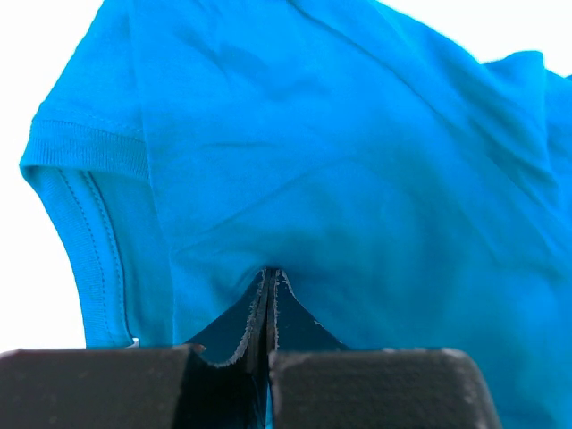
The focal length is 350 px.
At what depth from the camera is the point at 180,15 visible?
14.0cm

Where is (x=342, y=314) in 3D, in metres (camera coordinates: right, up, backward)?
(0.022, -0.041, -0.149)

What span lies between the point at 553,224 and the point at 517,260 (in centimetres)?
1.9

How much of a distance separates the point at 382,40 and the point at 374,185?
0.185ft

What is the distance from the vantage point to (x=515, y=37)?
0.449 feet

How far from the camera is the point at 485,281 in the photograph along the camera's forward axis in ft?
0.450

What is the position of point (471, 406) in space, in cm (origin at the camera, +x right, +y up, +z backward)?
(1.6, -1.7, -3.0)

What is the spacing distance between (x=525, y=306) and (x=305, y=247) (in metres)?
0.088

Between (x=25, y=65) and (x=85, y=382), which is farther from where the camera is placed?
(x=25, y=65)

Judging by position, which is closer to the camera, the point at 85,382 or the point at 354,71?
the point at 85,382

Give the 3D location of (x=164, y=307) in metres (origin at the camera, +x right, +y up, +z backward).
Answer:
(-0.056, -0.040, -0.153)

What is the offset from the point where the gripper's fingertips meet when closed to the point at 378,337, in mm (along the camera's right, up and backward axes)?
(46, -27, -2)

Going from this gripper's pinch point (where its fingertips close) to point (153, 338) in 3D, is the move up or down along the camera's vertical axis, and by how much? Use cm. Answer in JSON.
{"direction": "down", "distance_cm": 3.0}

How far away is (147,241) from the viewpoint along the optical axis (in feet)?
0.496

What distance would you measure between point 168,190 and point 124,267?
40 millimetres

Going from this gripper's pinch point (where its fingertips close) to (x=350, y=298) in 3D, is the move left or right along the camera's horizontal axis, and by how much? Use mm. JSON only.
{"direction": "right", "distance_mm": 33}

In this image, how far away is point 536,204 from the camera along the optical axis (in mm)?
131

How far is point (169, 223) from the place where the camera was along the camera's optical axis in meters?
0.145

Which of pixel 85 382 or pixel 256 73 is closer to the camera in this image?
pixel 85 382

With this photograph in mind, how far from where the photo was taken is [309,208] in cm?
14.1

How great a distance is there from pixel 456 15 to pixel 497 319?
0.120m

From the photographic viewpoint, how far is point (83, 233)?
0.491 feet

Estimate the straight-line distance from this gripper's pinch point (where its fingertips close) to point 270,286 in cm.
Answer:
2.3

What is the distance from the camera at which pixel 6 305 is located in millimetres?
152

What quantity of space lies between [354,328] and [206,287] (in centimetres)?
6.6
